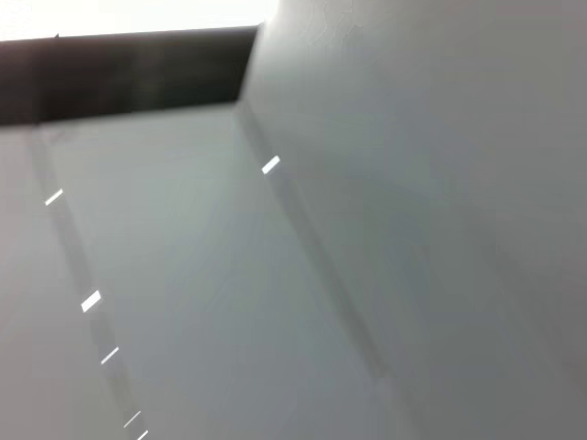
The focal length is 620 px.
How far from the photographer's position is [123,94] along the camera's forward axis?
2.088 meters

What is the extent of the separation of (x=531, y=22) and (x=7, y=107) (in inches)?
67.06

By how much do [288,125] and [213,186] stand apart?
0.473 feet

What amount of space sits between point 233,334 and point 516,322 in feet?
1.122

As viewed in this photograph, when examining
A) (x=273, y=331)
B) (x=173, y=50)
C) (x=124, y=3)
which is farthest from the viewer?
(x=173, y=50)

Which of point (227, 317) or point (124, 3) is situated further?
point (124, 3)

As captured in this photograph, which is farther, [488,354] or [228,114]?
[228,114]

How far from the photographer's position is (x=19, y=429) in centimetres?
66.8

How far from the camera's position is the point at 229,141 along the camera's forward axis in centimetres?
101.3

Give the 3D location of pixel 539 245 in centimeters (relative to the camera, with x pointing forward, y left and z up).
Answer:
(59.4, -23.4, -2.5)

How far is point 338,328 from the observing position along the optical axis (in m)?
0.820

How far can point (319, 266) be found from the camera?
2.843ft

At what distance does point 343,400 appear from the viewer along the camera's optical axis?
76.1 centimetres

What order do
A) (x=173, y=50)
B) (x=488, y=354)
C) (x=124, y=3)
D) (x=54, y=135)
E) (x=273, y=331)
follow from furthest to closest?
(x=173, y=50) > (x=124, y=3) > (x=54, y=135) > (x=273, y=331) > (x=488, y=354)

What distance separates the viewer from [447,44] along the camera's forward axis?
0.660m

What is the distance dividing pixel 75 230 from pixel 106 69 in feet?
4.355

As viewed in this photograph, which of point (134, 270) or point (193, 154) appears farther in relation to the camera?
point (193, 154)

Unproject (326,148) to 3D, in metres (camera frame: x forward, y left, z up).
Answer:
(0.864, -0.046, 0.099)

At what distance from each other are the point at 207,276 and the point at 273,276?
90 mm

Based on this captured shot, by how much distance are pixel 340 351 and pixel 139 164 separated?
408 millimetres

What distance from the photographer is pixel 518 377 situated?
63.4cm

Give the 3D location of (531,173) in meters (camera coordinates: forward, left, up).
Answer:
(0.591, -0.224, 0.044)

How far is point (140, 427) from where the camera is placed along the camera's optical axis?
0.695 meters
